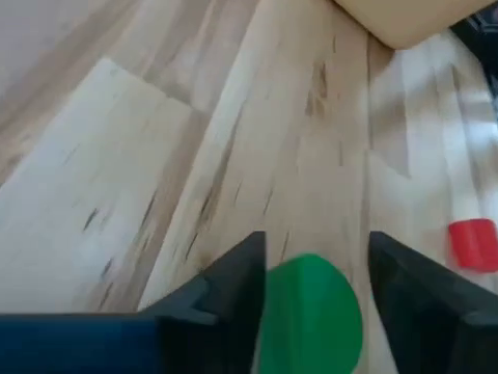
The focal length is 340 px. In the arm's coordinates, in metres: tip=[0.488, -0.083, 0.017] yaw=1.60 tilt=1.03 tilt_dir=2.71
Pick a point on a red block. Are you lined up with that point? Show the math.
Red block: at (477, 249)
Where the gripper would land if lowered straight down: (276, 268)
Gap right in the image ≈ 0.142 m
Gap up in the image ≈ 0.034 m
Image right, in the arm's axes = (cos(yaw), sin(yaw)) = (cos(1.60), sin(1.60)) = (-0.029, 1.000)
Image up, in the arm's axes = (-sin(yaw), cos(yaw)) = (-1.000, -0.029)
Move = gap right × image right + gap up × image up = 0.142 × (-0.029, 1.000) + 0.034 × (-1.000, -0.029) = (-0.038, 0.141) m
New position = tip + move = (0.488, -0.083) + (-0.038, 0.141) = (0.450, 0.058) m
Distance to move = √((-0.038)² + 0.141²) = 0.146 m
Lined up (within 0.02 m)? 0.146 ≥ 0.02, so no
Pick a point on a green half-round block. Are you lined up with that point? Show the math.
Green half-round block: at (311, 317)
Where the gripper would land if lowered straight down: (276, 268)
Gap right in the image ≈ -0.006 m, after correcting for the viewing angle (in raw pixels, the point is right of the landing spot)
Gap up in the image ≈ -0.022 m
Image right, in the arm's axes = (cos(yaw), sin(yaw)) = (cos(1.60), sin(1.60)) = (-0.029, 1.000)
Image up, in the arm's axes = (-sin(yaw), cos(yaw)) = (-1.000, -0.029)
Move = gap right × image right + gap up × image up = -0.006 × (-0.029, 1.000) + (-0.022) × (-1.000, -0.029) = (0.022, -0.005) m
New position = tip + move = (0.488, -0.083) + (0.022, -0.005) = (0.510, -0.088) m
Distance to move = √(0.022² + (-0.005)²) = 0.023 m
Lined up (within 0.02 m)? 0.023 ≥ 0.02, so no
